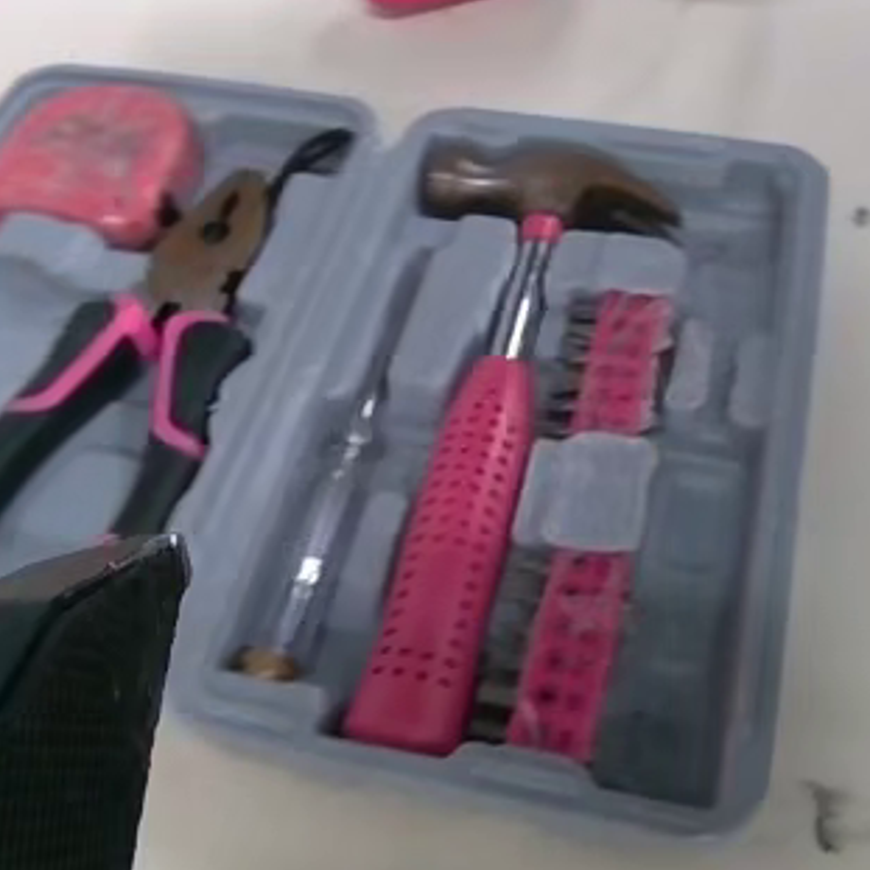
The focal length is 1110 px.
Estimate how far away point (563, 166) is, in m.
0.311
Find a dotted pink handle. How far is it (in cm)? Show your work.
Location: (415, 697)
Opposite edges: (403, 538), (498, 569)
Size in the image = √((498 - 403)² + (569 - 538)²) = 100 px
Actual size ≈ 2.2 cm
Depth = focal length × actual size / size in the image = 1110 × 2.2 / 100 = 24.4 cm
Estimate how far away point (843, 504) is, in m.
0.264
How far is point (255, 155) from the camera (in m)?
0.337
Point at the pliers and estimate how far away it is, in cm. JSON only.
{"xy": [172, 323], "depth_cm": 28.6}
